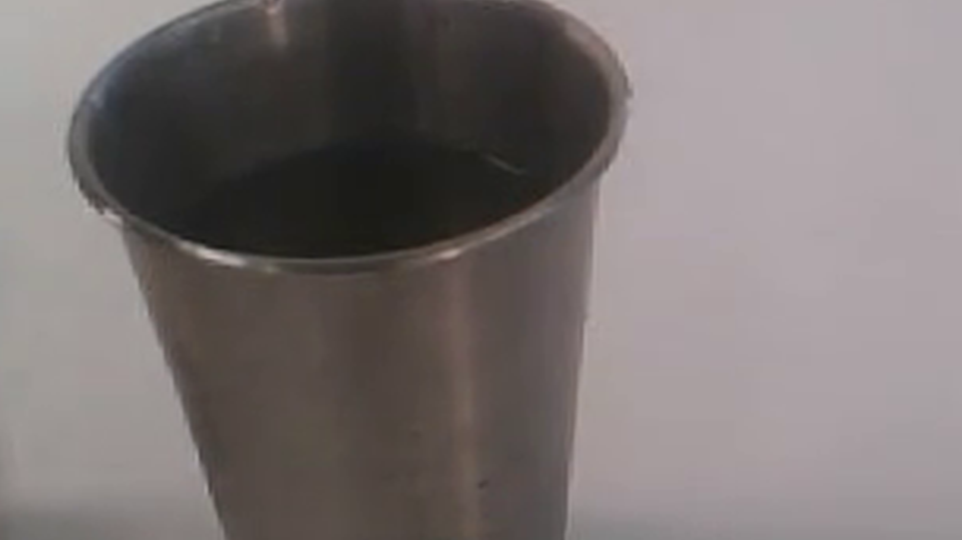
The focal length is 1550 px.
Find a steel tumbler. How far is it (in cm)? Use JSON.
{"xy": [361, 320], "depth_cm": 22.1}
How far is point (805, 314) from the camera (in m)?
0.395
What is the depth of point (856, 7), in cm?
52.0
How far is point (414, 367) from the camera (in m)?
0.232
